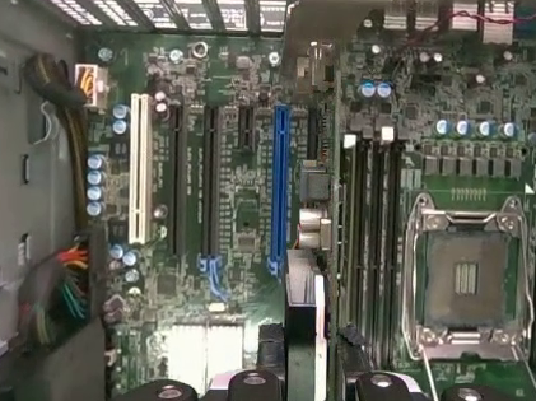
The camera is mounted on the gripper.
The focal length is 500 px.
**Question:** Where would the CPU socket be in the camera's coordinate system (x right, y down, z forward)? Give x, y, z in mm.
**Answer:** [109, 55, 306]

